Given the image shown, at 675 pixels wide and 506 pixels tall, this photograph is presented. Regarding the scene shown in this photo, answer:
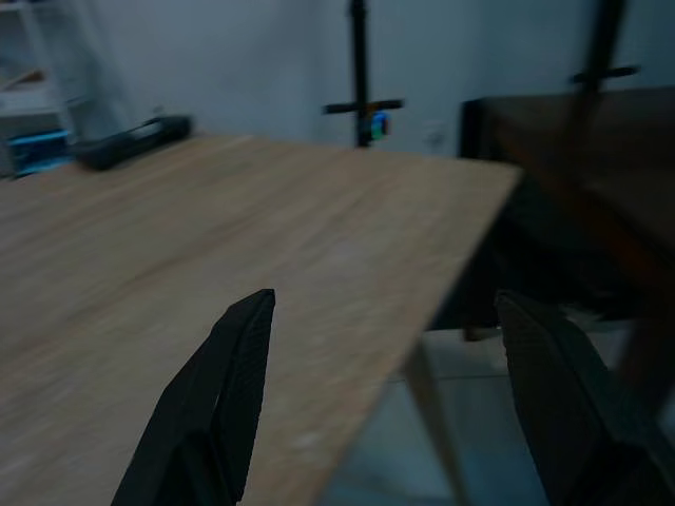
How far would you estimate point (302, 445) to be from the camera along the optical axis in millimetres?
210

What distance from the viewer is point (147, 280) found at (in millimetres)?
350

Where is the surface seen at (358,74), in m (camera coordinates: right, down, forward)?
(0.073, -0.538, 1.325)

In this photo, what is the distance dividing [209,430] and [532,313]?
0.224 ft

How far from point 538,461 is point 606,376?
0.023m

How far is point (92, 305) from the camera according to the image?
32.9cm

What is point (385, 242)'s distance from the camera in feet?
1.208

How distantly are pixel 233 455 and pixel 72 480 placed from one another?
18.7 centimetres

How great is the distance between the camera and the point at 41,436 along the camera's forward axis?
0.230 m

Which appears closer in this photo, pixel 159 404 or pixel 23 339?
pixel 159 404

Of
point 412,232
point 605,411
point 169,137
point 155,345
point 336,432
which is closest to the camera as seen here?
point 605,411

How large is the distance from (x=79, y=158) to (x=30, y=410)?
474mm

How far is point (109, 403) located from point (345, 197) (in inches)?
11.46

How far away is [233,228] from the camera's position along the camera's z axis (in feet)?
1.361

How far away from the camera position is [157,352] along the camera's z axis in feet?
0.908

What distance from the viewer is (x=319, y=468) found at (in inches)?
7.86

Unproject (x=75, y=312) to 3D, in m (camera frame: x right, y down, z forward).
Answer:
(-0.195, 0.048, 0.323)

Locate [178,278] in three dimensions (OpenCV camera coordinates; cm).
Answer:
(-12.6, 2.5, 34.7)

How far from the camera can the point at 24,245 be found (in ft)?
1.411

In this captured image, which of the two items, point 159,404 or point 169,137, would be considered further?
point 169,137

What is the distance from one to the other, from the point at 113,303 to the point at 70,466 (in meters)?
0.138

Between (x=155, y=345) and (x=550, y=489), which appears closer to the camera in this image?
(x=550, y=489)

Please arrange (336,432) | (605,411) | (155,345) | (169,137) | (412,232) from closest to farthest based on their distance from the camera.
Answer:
(605,411), (336,432), (155,345), (412,232), (169,137)
